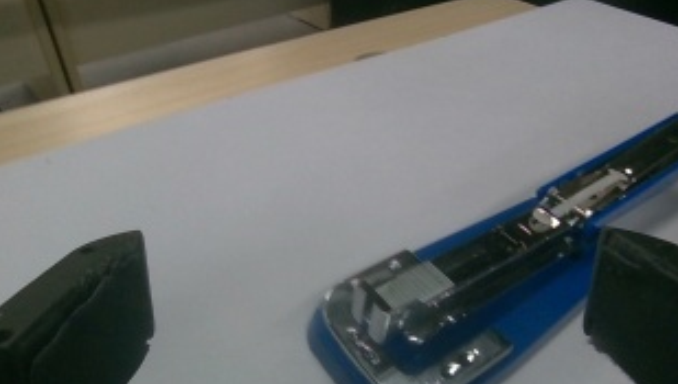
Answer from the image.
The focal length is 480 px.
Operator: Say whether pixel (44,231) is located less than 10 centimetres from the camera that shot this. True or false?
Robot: False.
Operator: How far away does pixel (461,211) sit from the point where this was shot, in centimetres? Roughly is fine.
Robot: 23 centimetres.
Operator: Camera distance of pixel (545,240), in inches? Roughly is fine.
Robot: 7 inches.
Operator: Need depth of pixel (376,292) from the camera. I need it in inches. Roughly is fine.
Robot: 5 inches.
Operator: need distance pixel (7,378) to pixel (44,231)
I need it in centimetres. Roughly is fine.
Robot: 17 centimetres.
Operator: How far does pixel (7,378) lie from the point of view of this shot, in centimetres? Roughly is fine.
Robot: 5 centimetres.
